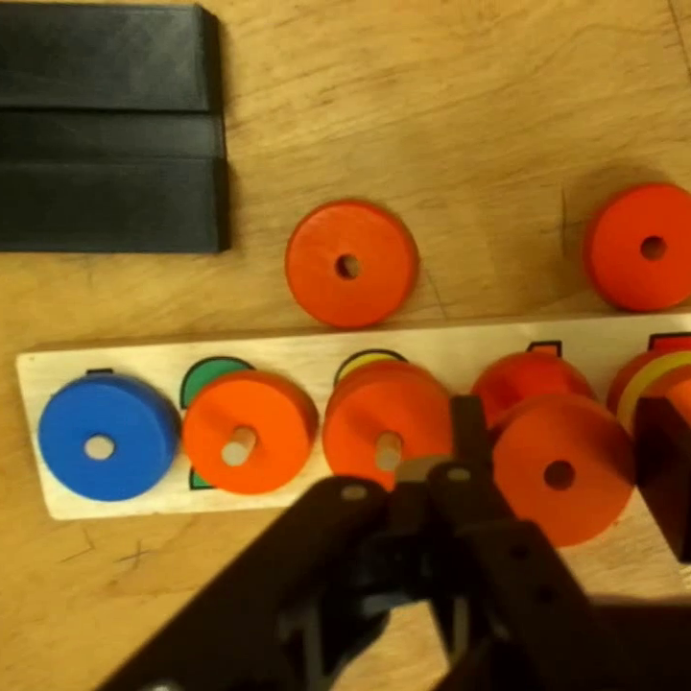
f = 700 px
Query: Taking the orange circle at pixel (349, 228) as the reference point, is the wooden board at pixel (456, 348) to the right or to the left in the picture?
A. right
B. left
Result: A.
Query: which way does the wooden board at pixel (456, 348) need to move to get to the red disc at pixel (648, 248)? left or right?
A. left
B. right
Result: B.
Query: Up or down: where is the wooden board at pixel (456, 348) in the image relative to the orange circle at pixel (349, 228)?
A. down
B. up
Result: A.
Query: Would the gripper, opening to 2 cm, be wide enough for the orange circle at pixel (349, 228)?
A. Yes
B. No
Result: B.
